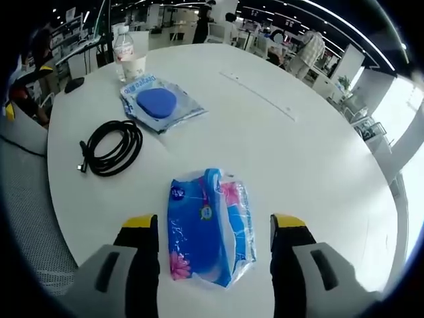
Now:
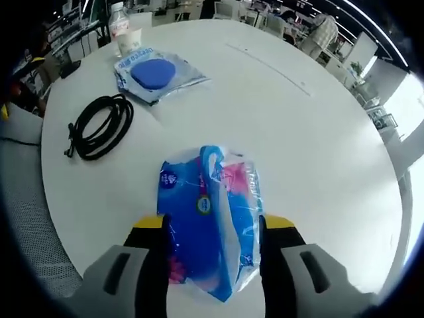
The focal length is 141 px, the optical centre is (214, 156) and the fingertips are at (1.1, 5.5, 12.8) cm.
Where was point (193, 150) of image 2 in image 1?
[197, 172]
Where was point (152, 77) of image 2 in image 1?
[157, 106]
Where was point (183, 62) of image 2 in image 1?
[182, 93]
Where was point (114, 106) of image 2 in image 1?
[125, 132]
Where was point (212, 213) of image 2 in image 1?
[214, 218]
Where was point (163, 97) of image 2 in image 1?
[170, 128]
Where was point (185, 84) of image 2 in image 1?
[186, 116]
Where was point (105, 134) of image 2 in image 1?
[117, 156]
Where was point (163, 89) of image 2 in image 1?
[167, 119]
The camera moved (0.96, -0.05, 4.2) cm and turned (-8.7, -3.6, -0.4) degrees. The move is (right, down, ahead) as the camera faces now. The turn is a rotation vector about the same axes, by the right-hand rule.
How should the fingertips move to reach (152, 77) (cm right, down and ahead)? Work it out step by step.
Same point in image 1: (157, 106)
Lens distortion: too large to triangulate
Depth: about 19.7 cm
Right of the camera: about -10.5 cm
Down from the camera: about -13.6 cm
From the fingertips = (right, down, depth) - fingertips = (-10.5, -13.6, 19.7) - (1.1, 5.5, 12.8) = (-11.6, -19.1, 6.9) cm
Would the fingertips close on that exact spot? no
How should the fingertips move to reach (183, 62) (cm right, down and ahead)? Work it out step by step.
Same point in image 1: (182, 93)
Lens distortion: too large to triangulate
Depth: about 22.1 cm
Right of the camera: about -5.9 cm
Down from the camera: about -18.0 cm
From the fingertips = (right, down, depth) - fingertips = (-5.9, -18.0, 22.1) - (1.1, 5.5, 12.8) = (-7.0, -23.5, 9.3) cm
Would the fingertips close on that exact spot? no
